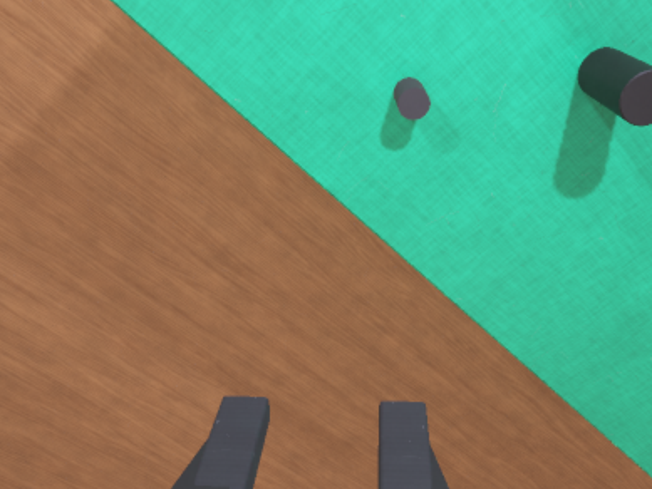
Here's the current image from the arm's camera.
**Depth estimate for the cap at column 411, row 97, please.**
around 34.4 cm

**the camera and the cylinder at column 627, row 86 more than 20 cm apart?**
yes

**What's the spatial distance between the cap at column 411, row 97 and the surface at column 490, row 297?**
around 18.6 cm

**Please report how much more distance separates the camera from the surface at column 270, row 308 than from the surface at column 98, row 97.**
around 24.4 cm

